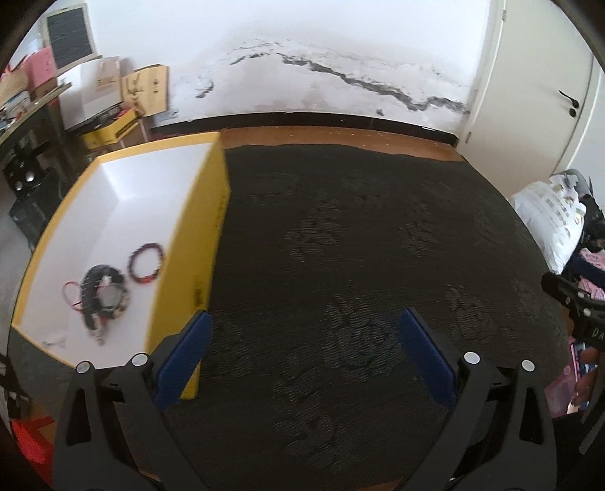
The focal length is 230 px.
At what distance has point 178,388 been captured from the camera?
0.07 metres

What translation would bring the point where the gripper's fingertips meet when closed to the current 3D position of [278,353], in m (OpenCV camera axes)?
(-0.025, 0.077, 0.087)

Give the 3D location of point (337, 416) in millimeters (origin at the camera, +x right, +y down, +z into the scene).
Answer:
(33, 168, 179)

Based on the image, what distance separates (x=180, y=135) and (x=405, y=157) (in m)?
1.60

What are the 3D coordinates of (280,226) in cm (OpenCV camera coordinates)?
(-3.2, -2.5, 32.1)

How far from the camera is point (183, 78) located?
1086mm

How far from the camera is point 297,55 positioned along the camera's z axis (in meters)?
1.09

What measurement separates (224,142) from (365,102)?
39.37 inches

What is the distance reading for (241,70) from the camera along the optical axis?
1.13 m

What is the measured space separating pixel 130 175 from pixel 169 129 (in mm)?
1469

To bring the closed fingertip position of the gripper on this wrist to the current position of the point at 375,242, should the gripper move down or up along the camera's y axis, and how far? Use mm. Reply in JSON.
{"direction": "up", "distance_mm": 38}

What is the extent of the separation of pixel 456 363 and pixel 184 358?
0.345 ft

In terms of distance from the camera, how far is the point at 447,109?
1.36 m

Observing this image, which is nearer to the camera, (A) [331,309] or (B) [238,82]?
(A) [331,309]

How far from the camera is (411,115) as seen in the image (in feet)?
4.68

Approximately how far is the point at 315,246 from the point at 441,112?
1859 millimetres

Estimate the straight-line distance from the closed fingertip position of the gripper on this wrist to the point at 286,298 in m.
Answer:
0.13

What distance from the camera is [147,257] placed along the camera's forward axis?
0.27 m

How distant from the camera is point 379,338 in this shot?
0.23 metres

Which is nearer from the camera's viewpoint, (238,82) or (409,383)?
(409,383)

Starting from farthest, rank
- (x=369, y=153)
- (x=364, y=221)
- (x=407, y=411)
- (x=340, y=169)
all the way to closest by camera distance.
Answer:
(x=369, y=153) > (x=340, y=169) > (x=364, y=221) > (x=407, y=411)

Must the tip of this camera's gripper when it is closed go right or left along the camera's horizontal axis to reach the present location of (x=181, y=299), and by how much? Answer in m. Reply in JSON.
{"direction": "left", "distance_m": 0.101}

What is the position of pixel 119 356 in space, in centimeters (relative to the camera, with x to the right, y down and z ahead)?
(-21.7, 13.2, 18.5)

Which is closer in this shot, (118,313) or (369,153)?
(118,313)

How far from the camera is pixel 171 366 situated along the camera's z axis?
67mm

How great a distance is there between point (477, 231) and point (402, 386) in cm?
31.7

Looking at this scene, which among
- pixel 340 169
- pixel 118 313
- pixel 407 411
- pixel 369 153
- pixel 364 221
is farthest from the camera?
pixel 369 153
